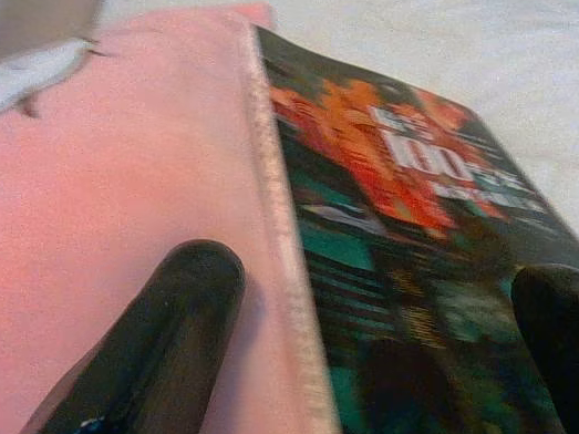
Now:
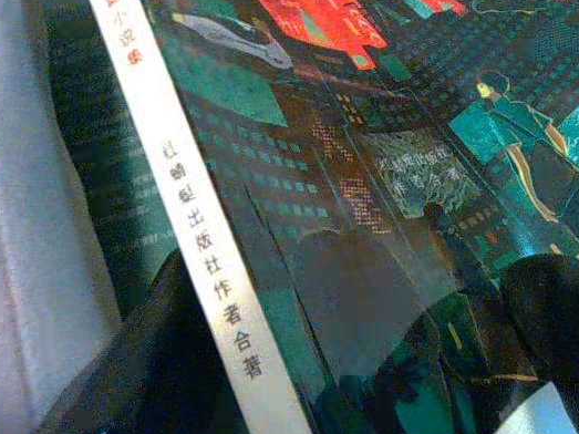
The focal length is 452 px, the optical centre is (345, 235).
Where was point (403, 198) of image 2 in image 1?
moved
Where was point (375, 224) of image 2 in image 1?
moved
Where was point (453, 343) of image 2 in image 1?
on the gripper
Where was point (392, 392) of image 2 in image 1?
on the gripper
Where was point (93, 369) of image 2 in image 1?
on the gripper
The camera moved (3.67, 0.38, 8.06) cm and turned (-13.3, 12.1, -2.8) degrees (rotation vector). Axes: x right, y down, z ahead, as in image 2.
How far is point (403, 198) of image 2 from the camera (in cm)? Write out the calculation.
In image 1: it moved, so can't triangulate
Estimated depth ≈ 11.0 cm
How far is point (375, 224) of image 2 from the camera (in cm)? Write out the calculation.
In image 1: it moved, so can't triangulate
Estimated depth ≈ 9.9 cm
